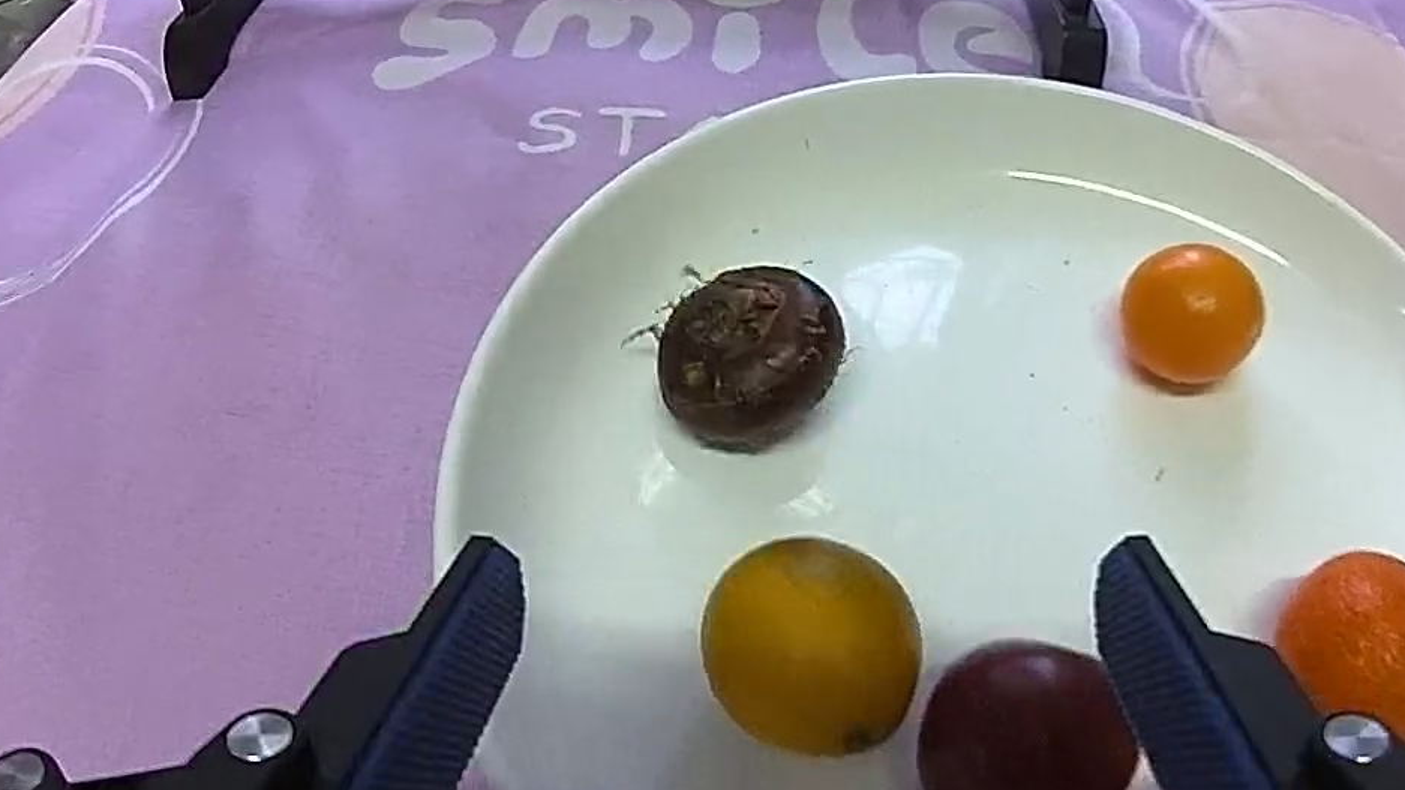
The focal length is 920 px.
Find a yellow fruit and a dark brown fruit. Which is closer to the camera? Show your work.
Yellow fruit: pixel (808, 648), depth ~ 14.1 cm
Dark brown fruit: pixel (750, 356), depth ~ 19.5 cm
Depths: 14.1 < 19.5
Answer: yellow fruit
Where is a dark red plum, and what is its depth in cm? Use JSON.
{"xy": [1024, 771], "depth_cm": 13.0}
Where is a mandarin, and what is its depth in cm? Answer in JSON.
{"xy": [1371, 648], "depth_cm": 14.1}
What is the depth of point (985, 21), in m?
0.331
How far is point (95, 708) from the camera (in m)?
0.146
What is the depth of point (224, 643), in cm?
16.3
